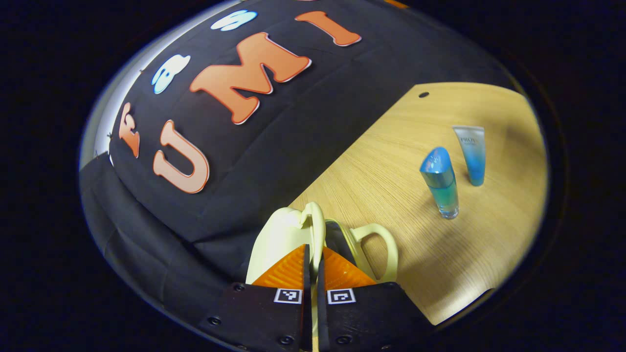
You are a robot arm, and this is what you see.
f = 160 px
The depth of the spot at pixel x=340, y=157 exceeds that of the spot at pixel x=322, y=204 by 4.7 inches.
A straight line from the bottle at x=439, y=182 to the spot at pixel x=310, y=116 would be 20.6 inches long.
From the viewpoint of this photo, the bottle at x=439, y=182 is 5.7 inches away.
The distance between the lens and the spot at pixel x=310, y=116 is 21.8 inches.
